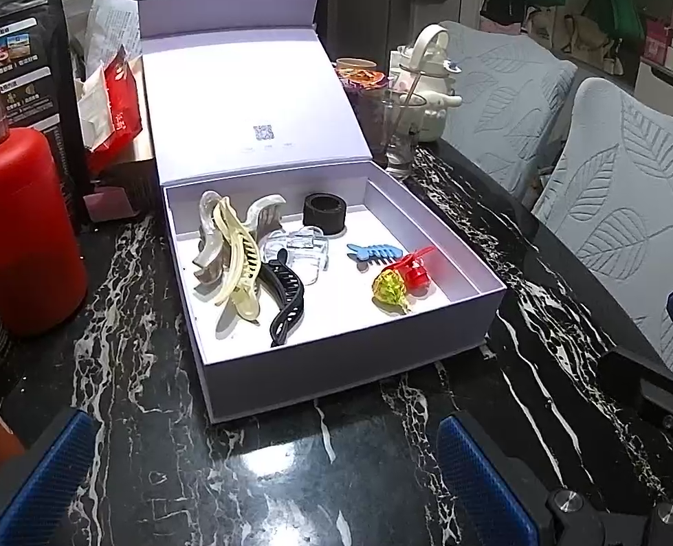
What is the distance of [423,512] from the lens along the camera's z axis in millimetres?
216

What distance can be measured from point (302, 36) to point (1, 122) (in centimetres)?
38.2

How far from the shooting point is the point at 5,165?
207 mm

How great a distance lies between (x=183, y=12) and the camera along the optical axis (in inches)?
16.03

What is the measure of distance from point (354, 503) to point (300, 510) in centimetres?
3.1

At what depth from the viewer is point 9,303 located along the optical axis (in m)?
0.24

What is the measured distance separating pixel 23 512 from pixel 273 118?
421 millimetres

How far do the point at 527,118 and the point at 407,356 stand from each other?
664 mm

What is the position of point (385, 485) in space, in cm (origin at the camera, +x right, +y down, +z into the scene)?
(3.3, 12.5, 22.9)

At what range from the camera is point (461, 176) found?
585 mm

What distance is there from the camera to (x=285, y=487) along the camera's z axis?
0.22 meters

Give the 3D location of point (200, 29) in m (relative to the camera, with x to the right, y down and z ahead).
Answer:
(-0.153, -0.302, 0.435)

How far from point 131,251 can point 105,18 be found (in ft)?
1.20

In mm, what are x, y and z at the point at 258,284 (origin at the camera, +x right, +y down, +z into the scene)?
(-65, 10, 350)

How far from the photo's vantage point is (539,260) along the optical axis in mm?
437

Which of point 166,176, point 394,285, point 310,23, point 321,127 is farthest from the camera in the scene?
point 310,23

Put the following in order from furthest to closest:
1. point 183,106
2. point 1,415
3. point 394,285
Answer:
point 183,106, point 394,285, point 1,415

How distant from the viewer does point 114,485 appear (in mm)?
201

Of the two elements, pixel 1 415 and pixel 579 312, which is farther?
pixel 579 312

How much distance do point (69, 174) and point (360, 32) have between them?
3391 mm

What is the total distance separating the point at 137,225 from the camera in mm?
410

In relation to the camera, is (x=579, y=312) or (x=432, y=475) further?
(x=579, y=312)

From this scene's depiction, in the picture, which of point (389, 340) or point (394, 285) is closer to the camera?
point (389, 340)
